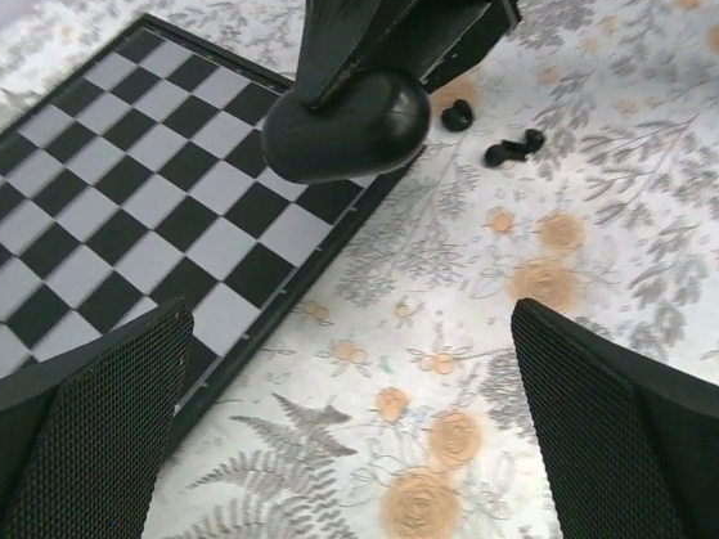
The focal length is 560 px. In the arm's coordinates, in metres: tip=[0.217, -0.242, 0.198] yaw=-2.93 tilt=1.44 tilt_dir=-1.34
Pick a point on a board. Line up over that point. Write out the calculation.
Board: at (120, 210)
Where the gripper would land: (407, 448)
Gap right in the picture: about -0.196 m
Gap up in the picture: about 0.164 m
Picture right, in the arm's axes = (cos(yaw), sin(yaw)) = (cos(-2.93), sin(-2.93)) = (-0.978, -0.210)
Picture up, in the arm's axes = (-sin(yaw), cos(yaw)) = (0.210, -0.978)
Move = gap right * picture right + gap up * picture up = -0.196 * (-0.978, -0.210) + 0.164 * (0.210, -0.978) = (0.226, -0.119) m
Goal = tip + move = (0.217, -0.242) + (0.226, -0.119) = (0.443, -0.361) m
Length of the move = sqrt(0.226^2 + (-0.119)^2) = 0.255 m
Lined up before the move (within 0.02 m)? 0.255 >= 0.02, so no
